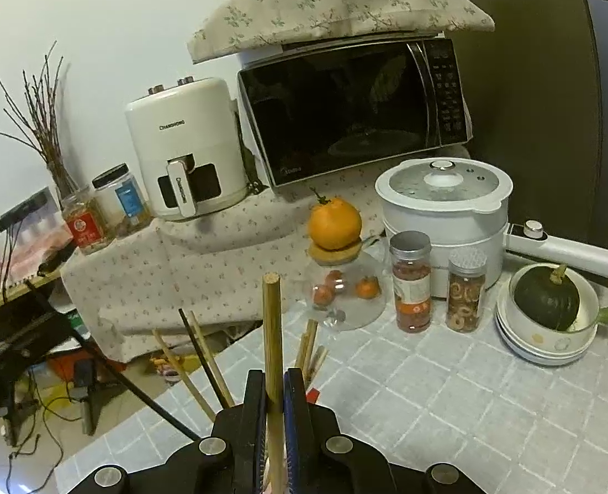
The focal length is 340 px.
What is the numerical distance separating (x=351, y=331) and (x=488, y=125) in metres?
0.712

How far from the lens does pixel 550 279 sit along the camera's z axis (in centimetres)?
36.7

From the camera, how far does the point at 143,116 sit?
0.613m

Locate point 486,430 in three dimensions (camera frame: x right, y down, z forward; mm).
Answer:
(228, 212, 325)

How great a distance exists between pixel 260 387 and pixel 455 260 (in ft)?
1.332

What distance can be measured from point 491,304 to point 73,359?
1090mm

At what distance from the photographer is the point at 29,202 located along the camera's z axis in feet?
2.682

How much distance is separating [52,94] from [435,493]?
1.111 m

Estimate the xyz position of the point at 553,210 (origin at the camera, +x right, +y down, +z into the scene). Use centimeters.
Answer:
(60.9, -11.0, 66.4)

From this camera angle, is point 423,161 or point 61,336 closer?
point 61,336

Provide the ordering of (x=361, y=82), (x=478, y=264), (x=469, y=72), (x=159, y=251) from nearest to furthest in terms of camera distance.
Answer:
(x=478, y=264), (x=361, y=82), (x=159, y=251), (x=469, y=72)

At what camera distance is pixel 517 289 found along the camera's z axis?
0.404 metres

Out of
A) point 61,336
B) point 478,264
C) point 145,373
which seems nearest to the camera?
point 61,336

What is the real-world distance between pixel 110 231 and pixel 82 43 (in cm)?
57.2

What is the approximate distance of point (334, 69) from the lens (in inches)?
22.70

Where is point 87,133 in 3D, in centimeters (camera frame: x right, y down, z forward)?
(-61.2, -35.2, 80.3)

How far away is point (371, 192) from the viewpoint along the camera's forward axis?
749mm

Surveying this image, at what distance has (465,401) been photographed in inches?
14.56

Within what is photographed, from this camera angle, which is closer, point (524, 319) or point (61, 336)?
point (61, 336)

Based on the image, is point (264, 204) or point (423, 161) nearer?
point (423, 161)

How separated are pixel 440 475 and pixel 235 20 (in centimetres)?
62.1

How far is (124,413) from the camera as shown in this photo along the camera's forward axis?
30.46 inches

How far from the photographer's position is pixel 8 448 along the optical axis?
661mm
